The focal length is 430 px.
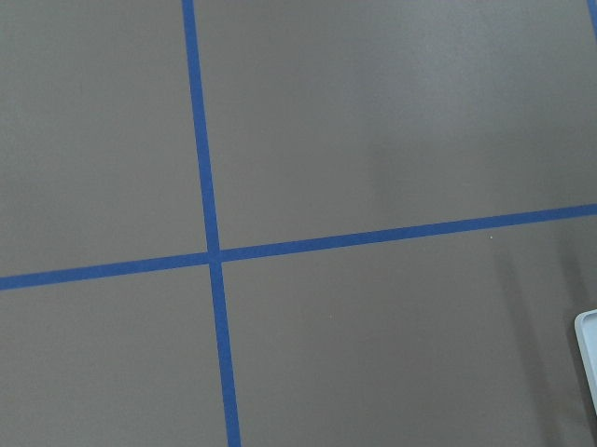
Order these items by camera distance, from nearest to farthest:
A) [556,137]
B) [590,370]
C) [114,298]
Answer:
[114,298] → [590,370] → [556,137]

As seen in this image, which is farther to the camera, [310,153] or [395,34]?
[395,34]

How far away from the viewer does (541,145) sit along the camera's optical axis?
40.8 cm

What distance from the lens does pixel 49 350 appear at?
33.6 centimetres

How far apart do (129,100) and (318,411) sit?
0.305 m

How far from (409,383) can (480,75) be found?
0.952ft

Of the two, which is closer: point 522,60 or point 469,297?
point 469,297

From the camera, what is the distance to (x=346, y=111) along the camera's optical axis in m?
0.391

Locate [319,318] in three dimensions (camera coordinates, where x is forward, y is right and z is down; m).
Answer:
(0.362, 0.017, 0.077)

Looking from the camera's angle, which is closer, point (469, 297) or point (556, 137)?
point (469, 297)

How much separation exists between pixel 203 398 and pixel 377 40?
0.349m

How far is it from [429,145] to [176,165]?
0.739 feet

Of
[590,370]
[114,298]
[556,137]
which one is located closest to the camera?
[114,298]

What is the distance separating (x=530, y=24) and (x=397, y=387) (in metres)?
0.370

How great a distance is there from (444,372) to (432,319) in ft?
0.148

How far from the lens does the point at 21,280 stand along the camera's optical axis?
1.118ft

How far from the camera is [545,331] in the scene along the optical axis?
1.254 feet

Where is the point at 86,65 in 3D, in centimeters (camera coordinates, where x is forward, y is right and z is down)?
(37.1, -18.2, -13.8)

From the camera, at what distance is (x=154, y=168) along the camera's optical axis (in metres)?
0.365

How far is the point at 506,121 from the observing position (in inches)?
16.06

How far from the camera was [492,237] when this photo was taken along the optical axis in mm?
390

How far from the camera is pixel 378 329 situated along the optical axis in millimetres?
367

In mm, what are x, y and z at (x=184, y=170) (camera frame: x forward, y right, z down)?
(367, -97, -47)
